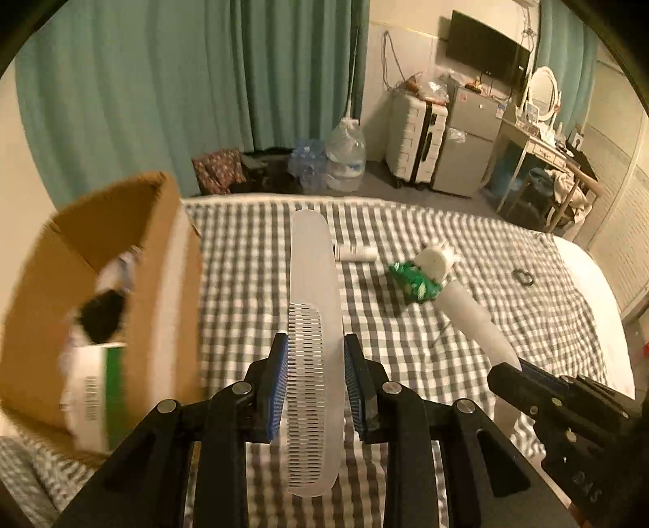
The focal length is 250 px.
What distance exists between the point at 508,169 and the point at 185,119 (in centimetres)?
213.8

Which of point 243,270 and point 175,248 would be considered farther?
point 243,270

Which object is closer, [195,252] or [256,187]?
[195,252]

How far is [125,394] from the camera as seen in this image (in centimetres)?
9.3

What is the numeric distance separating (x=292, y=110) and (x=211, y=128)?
24.55 inches

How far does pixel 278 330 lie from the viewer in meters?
0.262

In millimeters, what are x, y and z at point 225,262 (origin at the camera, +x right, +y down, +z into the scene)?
(-119, -19, 316)

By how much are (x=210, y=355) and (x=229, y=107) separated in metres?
1.734

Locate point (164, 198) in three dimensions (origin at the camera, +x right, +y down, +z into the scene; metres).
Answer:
(-0.135, -0.071, 0.185)

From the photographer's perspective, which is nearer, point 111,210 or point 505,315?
point 111,210

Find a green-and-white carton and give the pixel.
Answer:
(95, 390)

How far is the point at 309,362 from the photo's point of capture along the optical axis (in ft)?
0.359

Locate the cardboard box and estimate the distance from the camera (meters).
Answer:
(162, 264), 0.174 meters

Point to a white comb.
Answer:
(314, 345)

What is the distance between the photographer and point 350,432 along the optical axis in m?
0.199

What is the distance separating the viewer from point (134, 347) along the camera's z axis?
115mm

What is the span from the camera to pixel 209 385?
0.727 ft

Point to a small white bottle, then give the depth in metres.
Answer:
[355, 253], 0.316 metres

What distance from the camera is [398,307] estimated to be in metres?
0.283

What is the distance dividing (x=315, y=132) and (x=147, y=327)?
188.7 cm

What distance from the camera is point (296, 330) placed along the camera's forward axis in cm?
11.8
